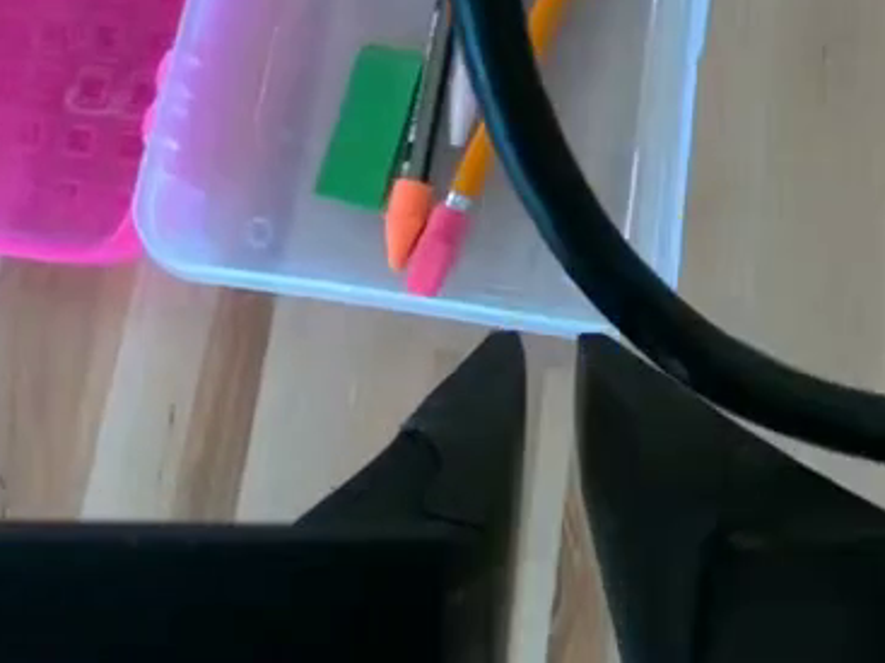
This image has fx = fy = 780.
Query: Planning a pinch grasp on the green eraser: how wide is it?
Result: In reality, the green eraser is 0.7 inches wide.
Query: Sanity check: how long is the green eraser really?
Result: The longest side of the green eraser is approximately 1.8 inches.
